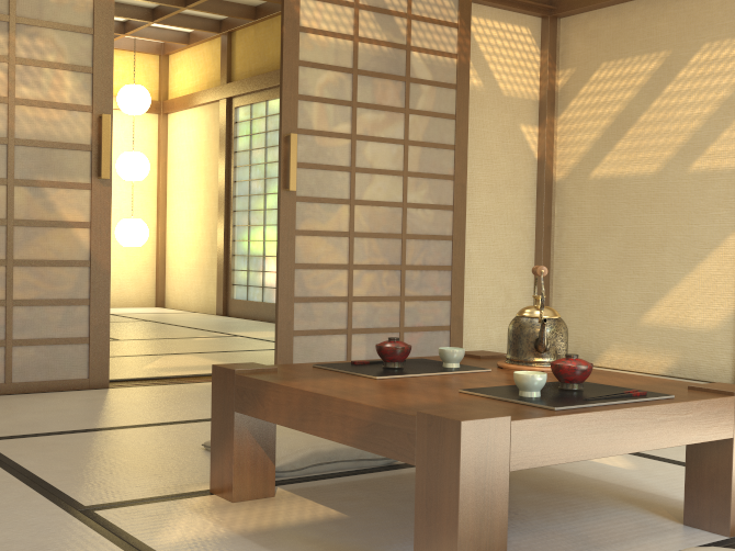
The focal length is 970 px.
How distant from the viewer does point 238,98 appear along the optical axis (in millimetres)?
9770

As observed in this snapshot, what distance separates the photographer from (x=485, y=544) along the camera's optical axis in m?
1.87

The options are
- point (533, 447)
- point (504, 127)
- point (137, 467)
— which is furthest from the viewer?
point (504, 127)

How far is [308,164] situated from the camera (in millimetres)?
5237

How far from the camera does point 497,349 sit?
6.26 meters

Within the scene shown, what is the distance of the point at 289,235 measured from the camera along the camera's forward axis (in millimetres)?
5170

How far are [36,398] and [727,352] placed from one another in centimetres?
364

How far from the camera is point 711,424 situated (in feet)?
7.52

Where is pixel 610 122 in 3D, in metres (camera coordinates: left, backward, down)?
(-1.50, -6.08, -0.94)

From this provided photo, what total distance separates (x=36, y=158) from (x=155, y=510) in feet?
8.00

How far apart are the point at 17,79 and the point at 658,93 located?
3609mm

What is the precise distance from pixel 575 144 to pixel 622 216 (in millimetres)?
610

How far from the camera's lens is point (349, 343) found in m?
5.43

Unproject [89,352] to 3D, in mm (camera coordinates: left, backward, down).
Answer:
(1309, -4528, 364)

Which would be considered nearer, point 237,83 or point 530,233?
point 530,233

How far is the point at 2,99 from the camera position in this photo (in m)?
4.26

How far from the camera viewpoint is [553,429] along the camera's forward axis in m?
1.97

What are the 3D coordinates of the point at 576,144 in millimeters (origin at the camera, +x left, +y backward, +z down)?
(-1336, -6297, -839)

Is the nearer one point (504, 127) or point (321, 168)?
point (321, 168)

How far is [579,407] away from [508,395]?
0.57 ft

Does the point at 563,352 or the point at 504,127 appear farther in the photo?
the point at 504,127

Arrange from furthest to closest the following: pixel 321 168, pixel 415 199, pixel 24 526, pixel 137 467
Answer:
pixel 415 199, pixel 321 168, pixel 137 467, pixel 24 526

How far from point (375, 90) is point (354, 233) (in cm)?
82
